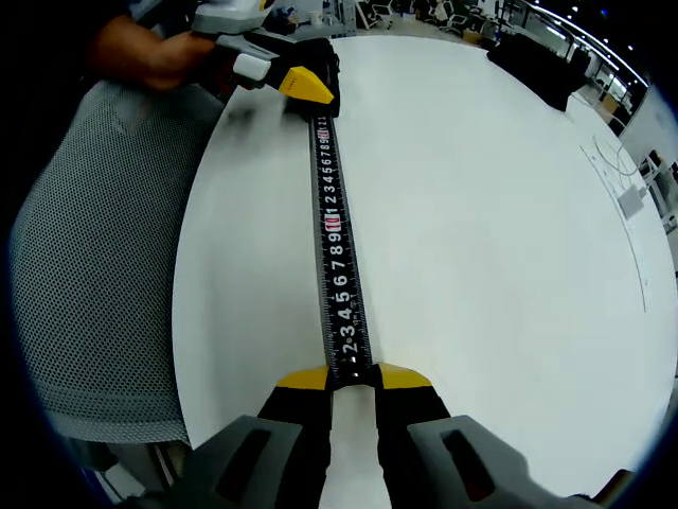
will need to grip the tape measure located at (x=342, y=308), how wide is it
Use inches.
0.9 inches
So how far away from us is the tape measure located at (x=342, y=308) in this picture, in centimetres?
12.2 centimetres
